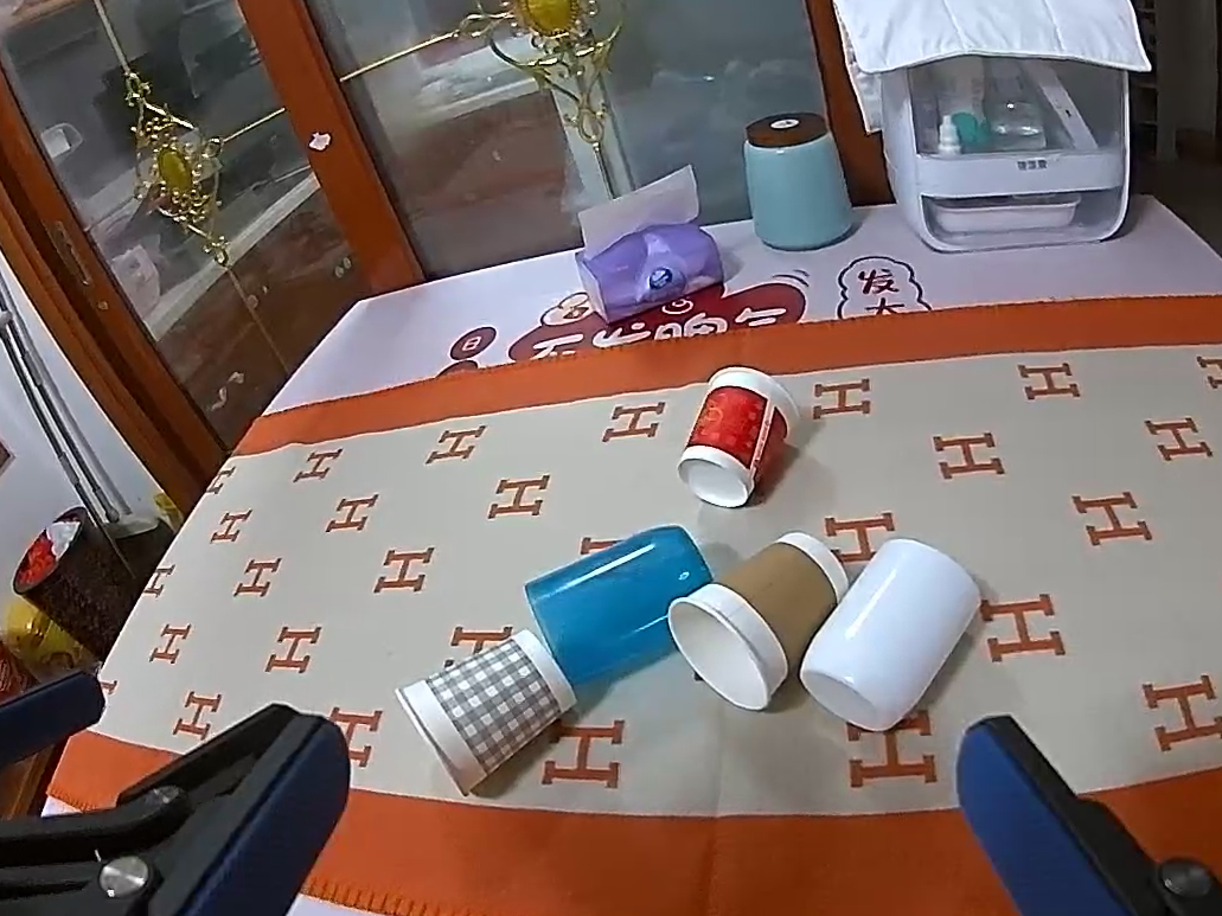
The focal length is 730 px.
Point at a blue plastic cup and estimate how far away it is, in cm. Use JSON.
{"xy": [601, 610], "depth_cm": 40.2}
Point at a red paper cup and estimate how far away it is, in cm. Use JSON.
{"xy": [746, 417], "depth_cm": 47.9}
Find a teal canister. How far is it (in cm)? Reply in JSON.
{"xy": [792, 166], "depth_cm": 67.7}
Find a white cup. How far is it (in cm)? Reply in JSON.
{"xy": [884, 642], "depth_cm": 34.0}
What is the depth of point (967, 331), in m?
0.575
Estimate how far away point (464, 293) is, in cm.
89.2
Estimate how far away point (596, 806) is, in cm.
37.0
